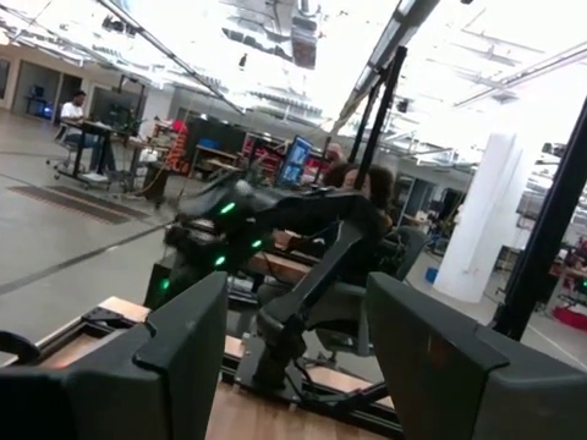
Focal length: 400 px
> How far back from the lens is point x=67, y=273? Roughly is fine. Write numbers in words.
Ten feet.
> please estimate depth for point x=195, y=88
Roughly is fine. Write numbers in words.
Nineteen feet.
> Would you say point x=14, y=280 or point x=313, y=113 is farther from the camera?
Point x=313, y=113.
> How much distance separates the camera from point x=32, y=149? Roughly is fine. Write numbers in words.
Nineteen feet.
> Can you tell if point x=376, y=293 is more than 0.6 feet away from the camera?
No.
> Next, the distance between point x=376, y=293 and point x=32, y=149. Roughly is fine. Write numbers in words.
Twenty-three feet.
